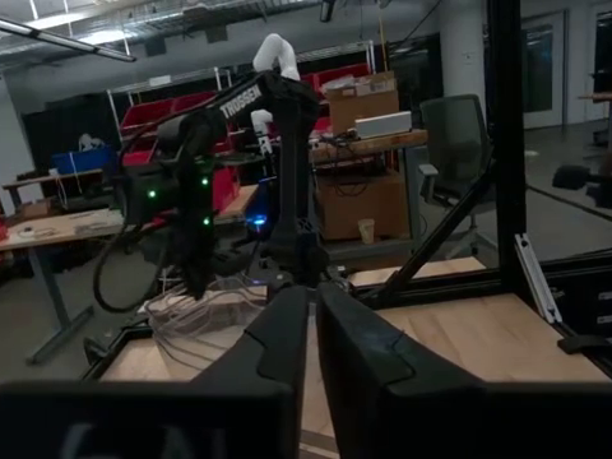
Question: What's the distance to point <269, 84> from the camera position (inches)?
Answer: 25.7 inches

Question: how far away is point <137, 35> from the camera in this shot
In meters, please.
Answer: 4.638 meters

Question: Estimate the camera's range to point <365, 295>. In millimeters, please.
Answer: 791 millimeters

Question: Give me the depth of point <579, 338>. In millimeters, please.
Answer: 595 millimeters

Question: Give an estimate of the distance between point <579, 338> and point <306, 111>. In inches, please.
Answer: 21.1 inches

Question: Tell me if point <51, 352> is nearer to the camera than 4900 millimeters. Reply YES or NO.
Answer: YES

